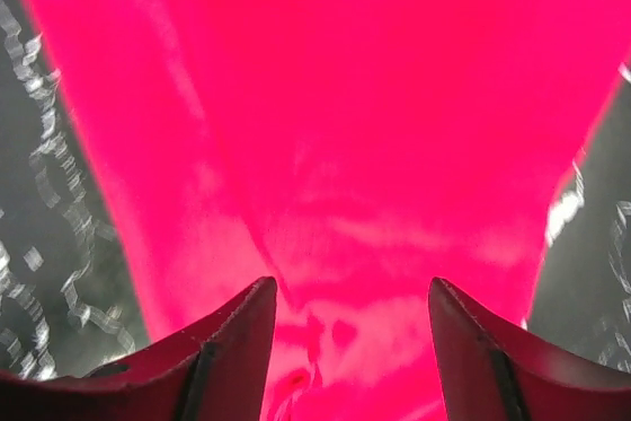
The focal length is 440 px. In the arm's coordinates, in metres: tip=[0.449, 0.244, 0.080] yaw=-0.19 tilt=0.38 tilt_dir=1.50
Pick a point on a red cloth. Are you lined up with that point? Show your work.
Red cloth: at (357, 128)
Going straight down, the gripper lands at: (357, 212)
Error right in the image ~ 0.001 m
Error up in the image ~ 0.039 m
Image right, in the arm's axes = (cos(yaw), sin(yaw)) = (cos(-0.19), sin(-0.19)) = (0.982, -0.189)
Image up, in the arm's axes = (-sin(yaw), cos(yaw)) = (0.189, 0.982)
Move = error right * image right + error up * image up = 0.001 * (0.982, -0.189) + 0.039 * (0.189, 0.982) = (0.008, 0.038) m
New position = tip + move = (0.449, 0.244) + (0.008, 0.038) = (0.457, 0.282) m
Length of the move = sqrt(0.008**2 + 0.038**2) = 0.039 m
Lined up (within 0.02 m)? 0.039 >= 0.02, so no
